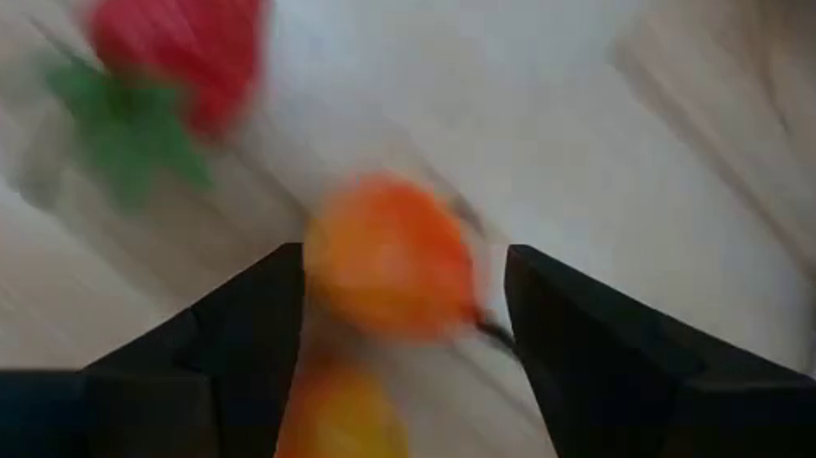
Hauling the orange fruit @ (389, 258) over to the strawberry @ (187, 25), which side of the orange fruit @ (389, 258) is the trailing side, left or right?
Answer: Right
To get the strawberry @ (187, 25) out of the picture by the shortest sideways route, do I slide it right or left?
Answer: Left
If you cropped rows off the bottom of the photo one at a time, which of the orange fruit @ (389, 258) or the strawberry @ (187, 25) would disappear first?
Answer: The orange fruit
